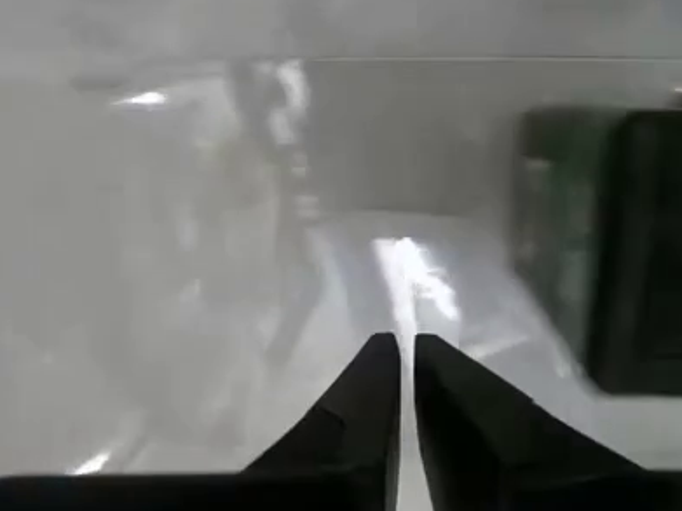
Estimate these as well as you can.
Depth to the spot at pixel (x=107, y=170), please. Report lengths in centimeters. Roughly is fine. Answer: The camera is 20 centimeters from the spot at pixel (x=107, y=170).
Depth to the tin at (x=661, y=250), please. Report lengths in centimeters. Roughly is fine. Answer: The camera is 11 centimeters from the tin at (x=661, y=250).
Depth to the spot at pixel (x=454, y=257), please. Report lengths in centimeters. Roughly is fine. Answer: The camera is 20 centimeters from the spot at pixel (x=454, y=257).
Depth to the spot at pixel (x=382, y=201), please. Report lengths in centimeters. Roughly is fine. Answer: The camera is 20 centimeters from the spot at pixel (x=382, y=201).
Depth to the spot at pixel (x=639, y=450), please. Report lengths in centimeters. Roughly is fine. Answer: The camera is 21 centimeters from the spot at pixel (x=639, y=450).
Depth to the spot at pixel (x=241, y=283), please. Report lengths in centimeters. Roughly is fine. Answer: The camera is 21 centimeters from the spot at pixel (x=241, y=283).
